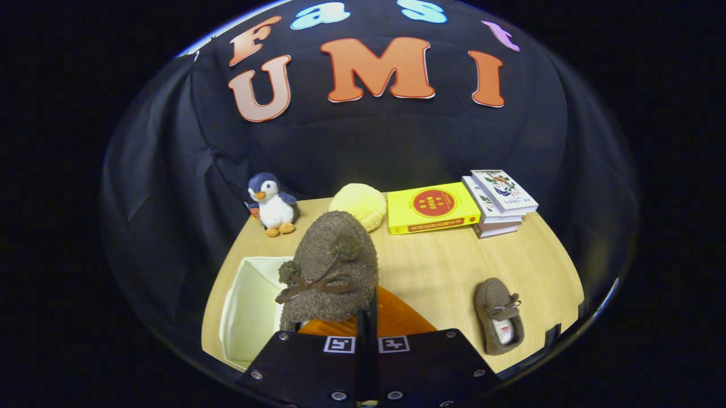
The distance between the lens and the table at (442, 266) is 419 mm.
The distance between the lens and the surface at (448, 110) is 527 mm.
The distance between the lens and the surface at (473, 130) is 568 mm.
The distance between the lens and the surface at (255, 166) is 757 mm.
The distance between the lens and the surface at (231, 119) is 568 mm.
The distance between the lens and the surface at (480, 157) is 645 mm.
